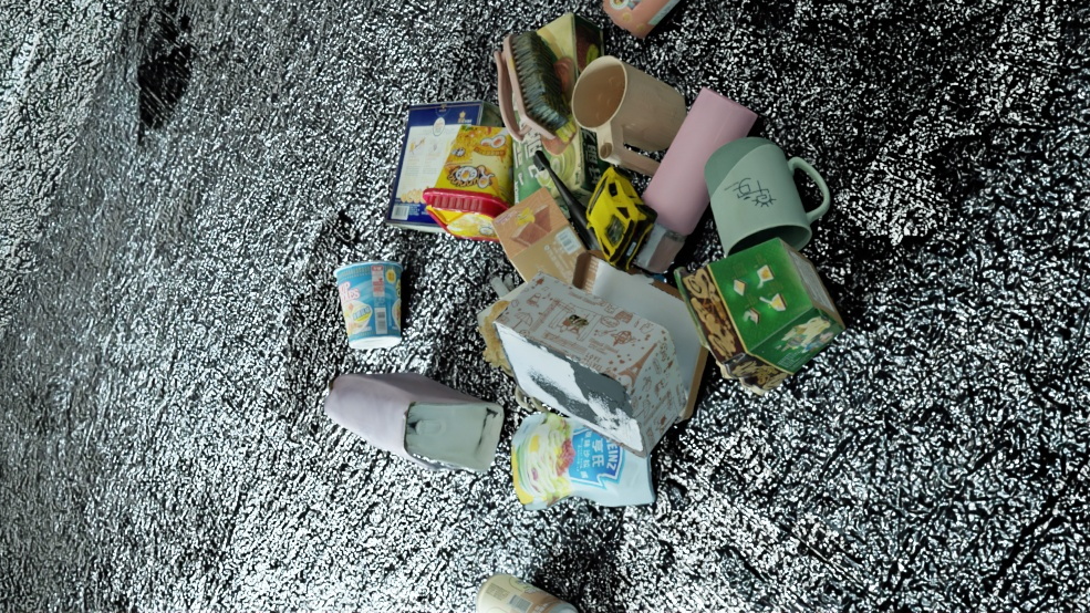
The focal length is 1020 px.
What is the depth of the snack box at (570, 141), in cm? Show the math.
Opposite edges: (560, 15), (564, 206)
Physical span parallel to the image plane ≈ 23.4 cm
Span in the image = √((564 - 560)² + (206 - 15)²) = 191 px
Depth = focal length · physical span / span in the image = 1020 · 23.4 / 191 = 125.0 cm
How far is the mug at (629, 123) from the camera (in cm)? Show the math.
Opposite edges: (573, 89), (672, 140)
Physical span parallel to the image plane ≈ 12.4 cm
Span in the image = √((672 - 573)² + (140 - 89)²) = 111 px
Depth = focal length · physical span / span in the image = 1020 · 12.4 / 111 = 113.9 cm
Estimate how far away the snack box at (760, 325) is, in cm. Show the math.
Opposite edges: (711, 262), (776, 386)
Physical span parallel to the image plane ≈ 13.1 cm
Span in the image = √((776 - 711)² + (386 - 262)²) = 140 px
Depth = focal length · physical span / span in the image = 1020 · 13.1 / 140 = 95.4 cm
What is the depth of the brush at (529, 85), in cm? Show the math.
Opposite edges: (528, 30), (543, 138)
Physical span parallel to the image plane ≈ 13.0 cm
Span in the image = √((543 - 528)² + (138 - 30)²) = 109 px
Depth = focal length · physical span / span in the image = 1020 · 13.0 / 109 = 121.7 cm
